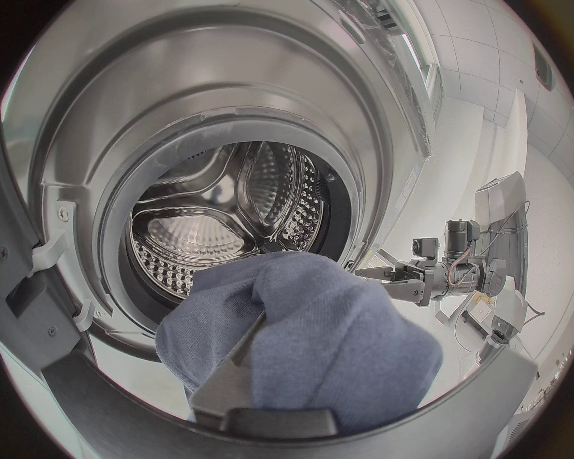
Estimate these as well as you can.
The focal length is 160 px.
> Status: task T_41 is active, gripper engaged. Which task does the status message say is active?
The active task is T_41.
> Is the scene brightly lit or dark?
It is brightly lit, with only the corners of the picture going dark.
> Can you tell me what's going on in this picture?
A gripper holds a blue cloth in front of the open drum of a washing machine or dryer, with a robot arm visible to the right.
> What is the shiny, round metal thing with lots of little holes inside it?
A laundry machine drum
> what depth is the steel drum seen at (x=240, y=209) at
42.3cm or so.
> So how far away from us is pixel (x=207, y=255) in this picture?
Close to 45.4cm.
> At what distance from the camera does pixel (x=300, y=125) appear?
Pixel (x=300, y=125) sits about 10.2cm away.
